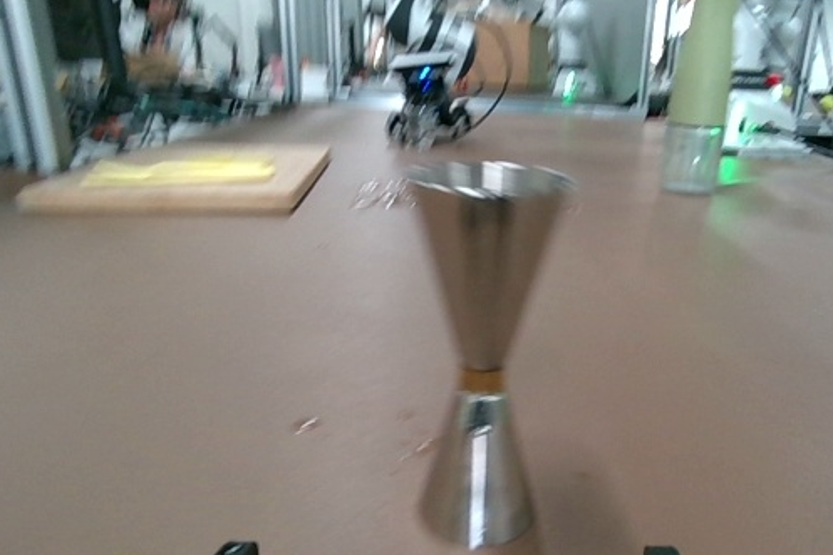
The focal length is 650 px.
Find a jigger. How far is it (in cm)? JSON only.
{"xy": [486, 212], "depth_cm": 17.6}
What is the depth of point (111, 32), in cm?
134.3
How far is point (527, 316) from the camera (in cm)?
40.4
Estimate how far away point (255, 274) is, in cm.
44.7
